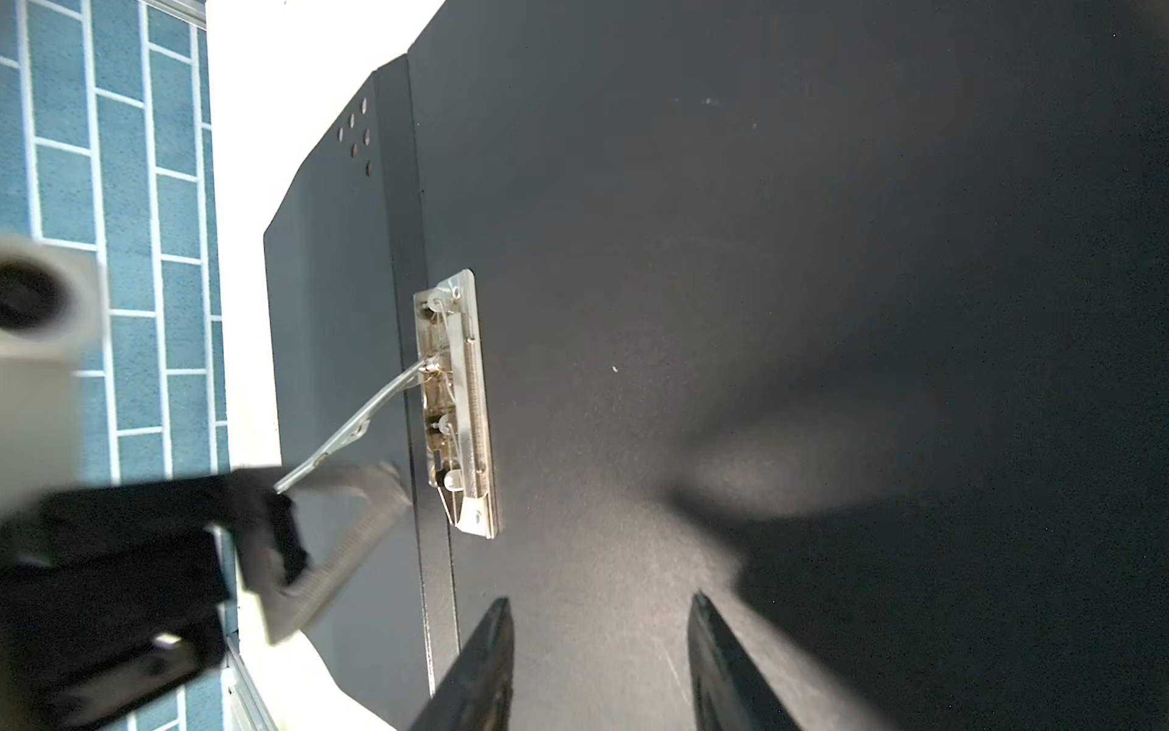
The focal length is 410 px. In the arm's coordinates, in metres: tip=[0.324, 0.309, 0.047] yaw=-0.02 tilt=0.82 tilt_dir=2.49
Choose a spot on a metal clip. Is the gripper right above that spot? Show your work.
Metal clip: at (456, 405)
Going straight down, the gripper lands at: (657, 568)
Offset right in the picture ≈ -0.093 m
Offset up in the picture ≈ 0.039 m
Picture right, in the arm's axes = (cos(yaw), sin(yaw)) = (cos(-0.02), sin(-0.02)) = (1.000, -0.020)
Picture up, in the arm's axes = (-sin(yaw), cos(yaw)) = (0.020, 1.000)
Move = offset right × picture right + offset up × picture up = -0.093 × (1.000, -0.020) + 0.039 × (0.020, 1.000) = (-0.092, 0.041) m
Target = tip + move = (0.324, 0.309) + (-0.092, 0.041) = (0.232, 0.350) m
Distance to move = √((-0.092)² + 0.041²) = 0.101 m
Lined up (within 0.02 m)? 0.101 ≥ 0.02, so no
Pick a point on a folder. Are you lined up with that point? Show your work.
Folder: at (760, 253)
Going straight down, the gripper lands at: (657, 568)
Offset right in the picture ≈ 0.029 m
Offset up in the picture ≈ 0.078 m
Picture right, in the arm's axes = (cos(yaw), sin(yaw)) = (cos(-0.02), sin(-0.02)) = (1.000, -0.020)
Picture up, in the arm's axes = (-sin(yaw), cos(yaw)) = (0.020, 1.000)
Move = offset right × picture right + offset up × picture up = 0.029 × (1.000, -0.020) + 0.078 × (0.020, 1.000) = (0.031, 0.077) m
Target = tip + move = (0.324, 0.309) + (0.031, 0.077) = (0.355, 0.386) m
Distance to move = √(0.031² + 0.077²) = 0.083 m
Lined up (within 0.02 m)? 0.083 ≥ 0.02, so no
